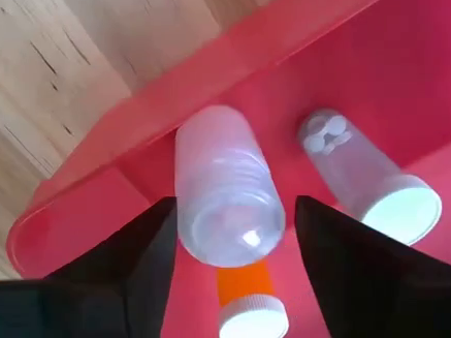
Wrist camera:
Input: State whether the white cap @ (398,210) appears left or right of the gripper.
Output: Right
Input: how far sideways is the small whitish translucent medicine bottle @ (230,213) from the tool tip
Output: 0.5 cm left
